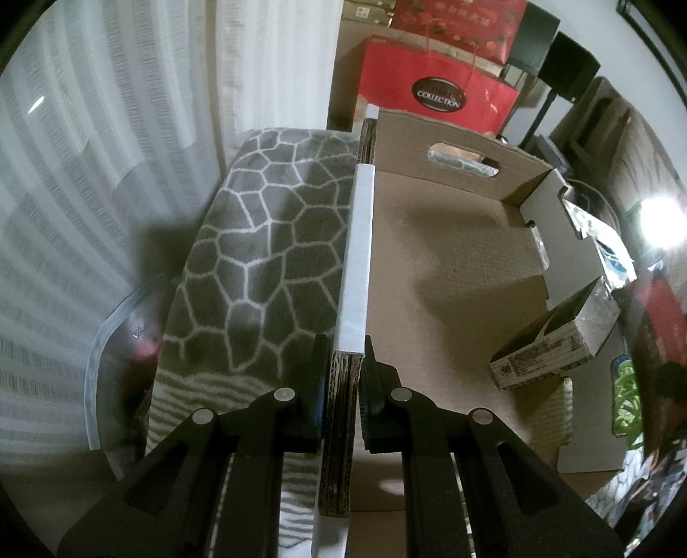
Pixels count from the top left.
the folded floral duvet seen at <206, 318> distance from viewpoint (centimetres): Can't see any folded floral duvet
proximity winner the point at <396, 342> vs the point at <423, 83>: point at <396, 342>
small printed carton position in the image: <554, 348>
